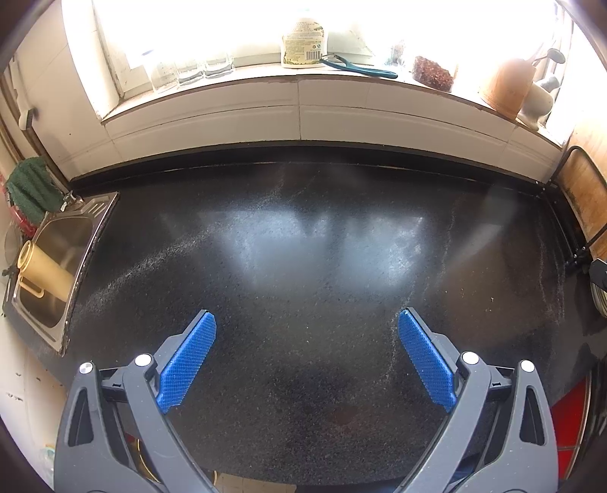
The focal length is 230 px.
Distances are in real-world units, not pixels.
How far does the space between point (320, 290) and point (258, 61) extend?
414mm

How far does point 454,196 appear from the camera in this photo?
37.2cm

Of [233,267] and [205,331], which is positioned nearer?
[205,331]

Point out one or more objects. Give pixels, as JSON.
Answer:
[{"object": "sink", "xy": [61, 243]}]

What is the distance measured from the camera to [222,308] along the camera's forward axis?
280 millimetres

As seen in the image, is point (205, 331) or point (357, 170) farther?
point (357, 170)

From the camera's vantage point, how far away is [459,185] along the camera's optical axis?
0.390 m

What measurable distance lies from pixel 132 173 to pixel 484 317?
29.82 inches

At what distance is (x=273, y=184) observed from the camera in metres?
0.391

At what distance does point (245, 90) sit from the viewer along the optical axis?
0.308 metres

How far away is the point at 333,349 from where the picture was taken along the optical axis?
0.826ft

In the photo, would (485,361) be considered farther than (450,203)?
No

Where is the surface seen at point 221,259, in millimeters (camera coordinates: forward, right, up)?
(317, -117, -19)

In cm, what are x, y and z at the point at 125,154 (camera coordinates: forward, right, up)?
(40.1, -42.5, 21.8)

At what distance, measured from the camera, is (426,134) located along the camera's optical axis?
1.151 ft

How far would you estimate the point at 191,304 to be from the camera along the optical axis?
28.2 cm

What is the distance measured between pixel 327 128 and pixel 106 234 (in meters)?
0.487

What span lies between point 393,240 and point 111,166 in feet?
2.175
